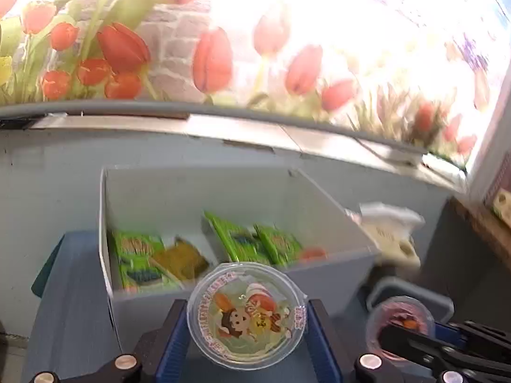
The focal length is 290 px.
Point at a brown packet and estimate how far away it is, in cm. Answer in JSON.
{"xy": [181, 259], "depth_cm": 35.0}
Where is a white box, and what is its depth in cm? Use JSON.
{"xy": [191, 199], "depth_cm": 40.0}
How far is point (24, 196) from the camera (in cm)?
42.2
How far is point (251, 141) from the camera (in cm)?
47.3
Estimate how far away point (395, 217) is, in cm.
38.1
